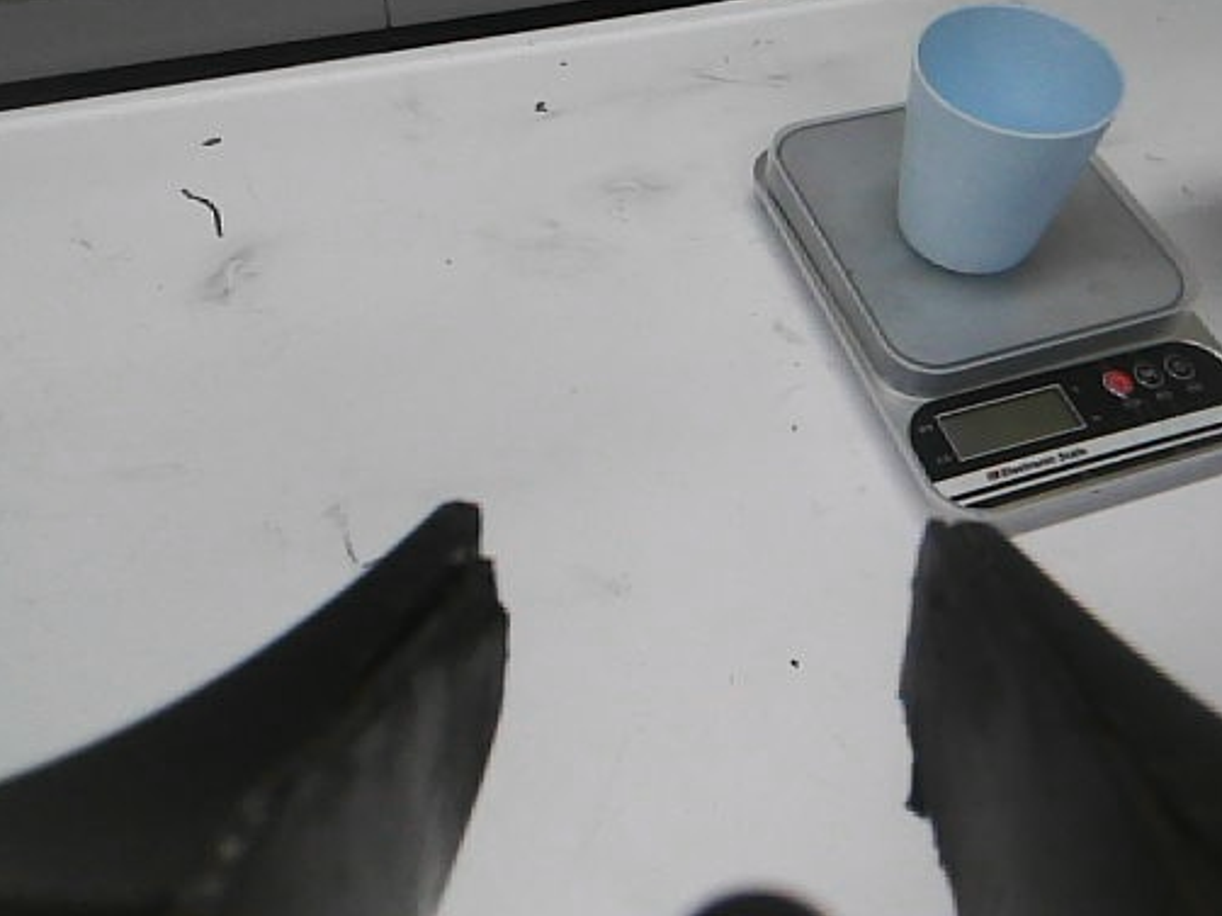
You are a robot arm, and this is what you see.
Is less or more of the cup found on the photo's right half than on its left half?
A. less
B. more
B
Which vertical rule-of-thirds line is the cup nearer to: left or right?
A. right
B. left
A
